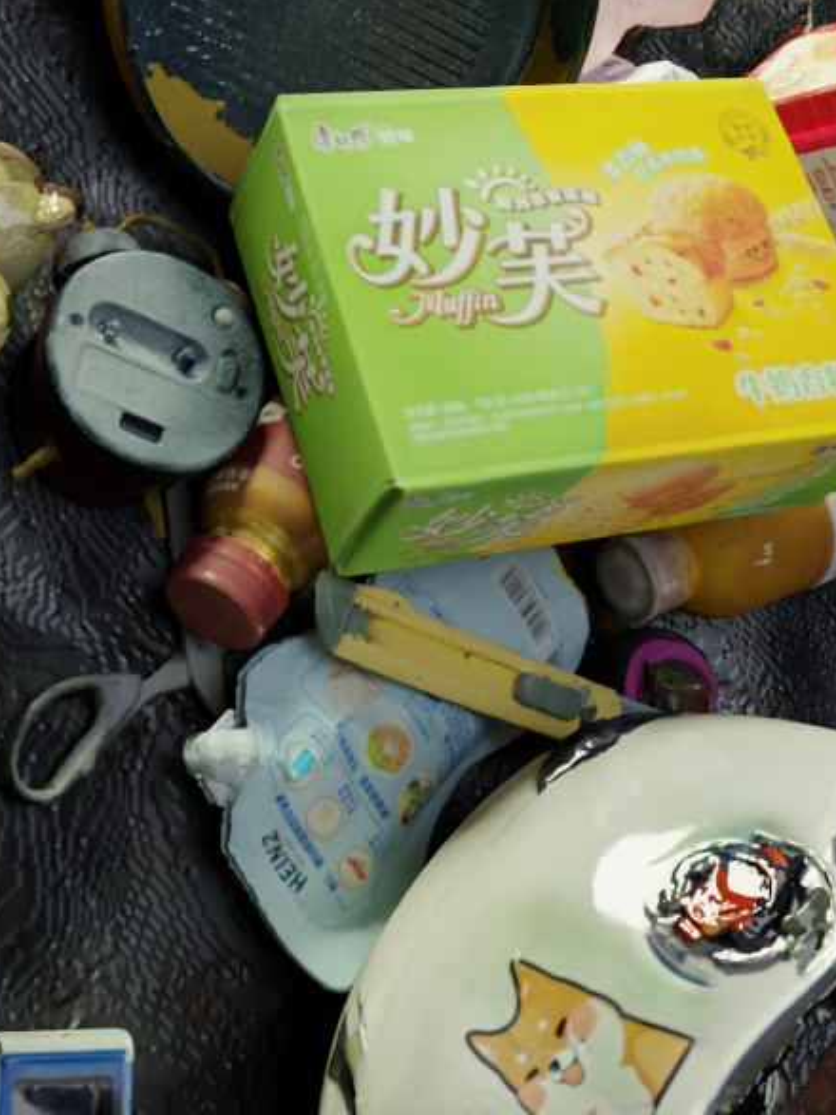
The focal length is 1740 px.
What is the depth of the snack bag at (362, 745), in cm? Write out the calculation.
Edge pixels: (548, 548), (274, 937)
Actual size ≈ 17.7 cm
Size in pixels = √((548 − 274)² + (937 − 548)²) = 476 px
Depth = focal length × actual size / size in pixels = 1740 × 17.7 / 476 = 64.7 cm
